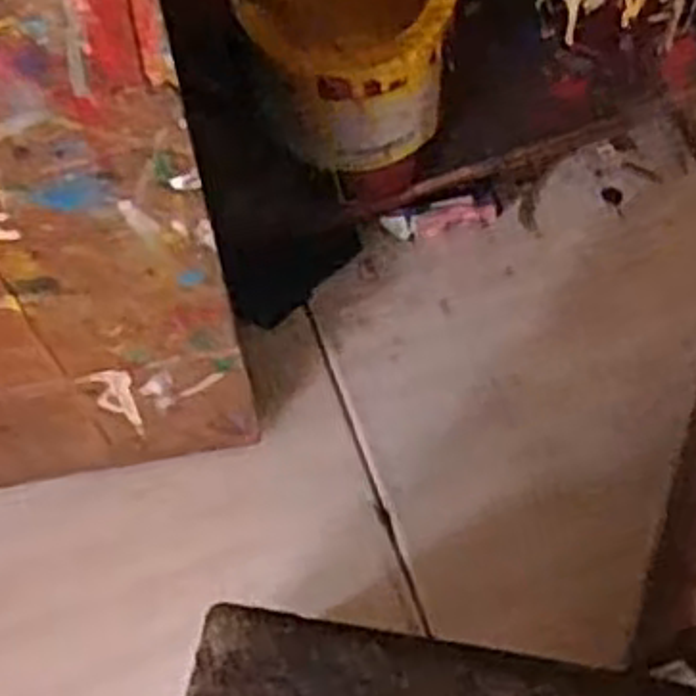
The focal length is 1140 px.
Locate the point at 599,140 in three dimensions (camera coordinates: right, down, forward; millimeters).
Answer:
(154, -127, 689)

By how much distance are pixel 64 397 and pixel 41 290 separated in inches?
4.24

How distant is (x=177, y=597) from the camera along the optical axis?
0.625 meters

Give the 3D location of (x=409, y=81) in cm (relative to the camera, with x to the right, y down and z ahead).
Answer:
(2.9, -12.7, 54.1)

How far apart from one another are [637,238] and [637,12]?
133 mm

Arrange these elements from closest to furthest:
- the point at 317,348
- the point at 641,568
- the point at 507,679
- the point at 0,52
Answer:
the point at 0,52
the point at 507,679
the point at 641,568
the point at 317,348

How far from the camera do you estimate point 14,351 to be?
0.477 metres

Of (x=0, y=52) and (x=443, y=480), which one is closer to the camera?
(x=0, y=52)

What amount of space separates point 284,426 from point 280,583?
0.086 m

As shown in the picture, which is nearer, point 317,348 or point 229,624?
point 229,624

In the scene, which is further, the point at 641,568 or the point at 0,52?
the point at 641,568

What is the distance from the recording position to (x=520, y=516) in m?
0.614

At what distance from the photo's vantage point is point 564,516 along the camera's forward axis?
24.08 inches

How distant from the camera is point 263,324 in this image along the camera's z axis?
2.149ft

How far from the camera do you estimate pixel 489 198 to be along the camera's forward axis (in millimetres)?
669

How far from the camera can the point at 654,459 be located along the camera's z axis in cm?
61.6

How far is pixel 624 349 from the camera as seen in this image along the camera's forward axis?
64.6 centimetres

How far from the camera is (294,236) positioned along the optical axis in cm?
65.7

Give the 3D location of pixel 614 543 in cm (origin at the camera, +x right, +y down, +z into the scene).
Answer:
(14.1, 10.4, 60.3)

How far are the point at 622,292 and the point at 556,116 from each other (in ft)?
0.366

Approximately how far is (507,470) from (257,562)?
14.2cm

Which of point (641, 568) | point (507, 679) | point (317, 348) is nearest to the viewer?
point (507, 679)

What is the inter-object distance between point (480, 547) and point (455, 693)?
0.682 ft
